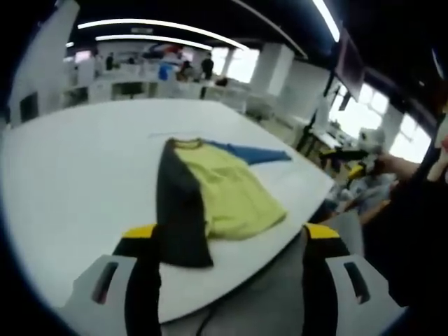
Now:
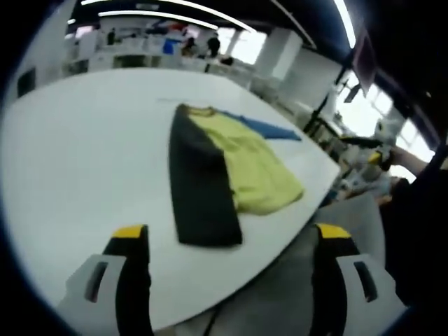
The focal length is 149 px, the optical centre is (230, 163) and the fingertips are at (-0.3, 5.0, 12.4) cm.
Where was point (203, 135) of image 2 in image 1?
[185, 170]
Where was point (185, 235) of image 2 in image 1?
[167, 257]
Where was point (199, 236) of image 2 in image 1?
[177, 259]
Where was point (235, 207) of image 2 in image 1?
[206, 237]
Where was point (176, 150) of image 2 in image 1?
[162, 185]
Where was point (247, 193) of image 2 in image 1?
[224, 222]
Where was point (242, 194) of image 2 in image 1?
[218, 223]
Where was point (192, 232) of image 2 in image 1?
[172, 255]
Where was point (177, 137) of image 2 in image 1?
[163, 172]
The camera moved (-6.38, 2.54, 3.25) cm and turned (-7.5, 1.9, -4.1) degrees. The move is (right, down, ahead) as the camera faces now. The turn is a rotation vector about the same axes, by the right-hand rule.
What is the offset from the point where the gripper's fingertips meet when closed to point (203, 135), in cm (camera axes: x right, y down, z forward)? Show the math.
In image 1: (185, 170)
Lens distortion: small
Corrected for the turn = (185, 170) rotated by (7.5, -1.9, 4.1) degrees = (180, 147)
Parallax in x = 180 - 203 = -23 px
Pixels from centre = 180 - 230 = -50 px
Depth = (focal length × move right - pixels from centre × move ahead) / parallax = (149 × (-6.38) - (-50) × 3.25) / (-23) = (-950.62 - (-162.5)) / (-23) = -788.12 / (-23) = 34.3 cm
Right of the camera ≈ -6.3 cm
Down from the camera ≈ -6.6 cm
Offset = (right, down, depth) - fingertips = (-6.3, -6.6, 34.3) - (-0.3, 5.0, 12.4) = (-6.0, -11.6, 21.9) cm
Between the fingers? no
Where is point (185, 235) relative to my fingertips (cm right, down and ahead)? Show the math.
In image 1: (167, 257)
Lens distortion: too large to triangulate
Depth ≈ 18.6 cm
Right of the camera ≈ -6.3 cm
Down from the camera ≈ 10.2 cm
Offset = (right, down, depth) - fingertips = (-6.3, 10.2, 18.6) - (-0.3, 5.0, 12.4) = (-6.0, 5.2, 6.2) cm
Between the fingers? no
